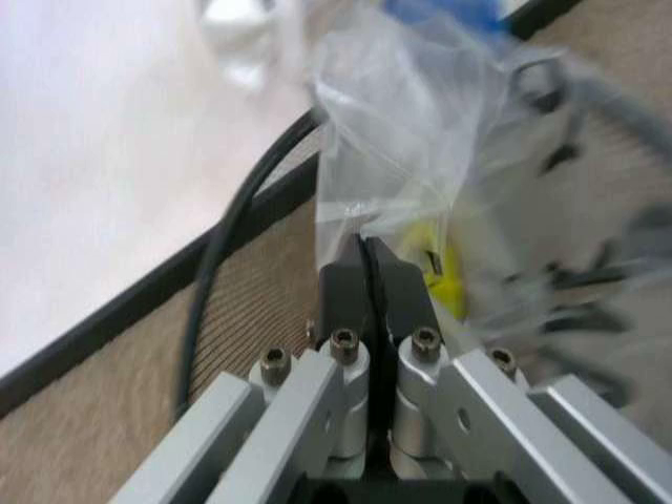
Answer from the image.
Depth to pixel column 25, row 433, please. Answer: 45.1 centimeters.
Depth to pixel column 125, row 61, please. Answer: 28.1 centimeters.
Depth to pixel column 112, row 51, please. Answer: 27.3 centimeters.
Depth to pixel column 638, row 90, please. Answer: 44.7 centimeters.
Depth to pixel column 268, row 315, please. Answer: 43.3 centimeters.
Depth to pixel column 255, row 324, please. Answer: 43.2 centimeters.
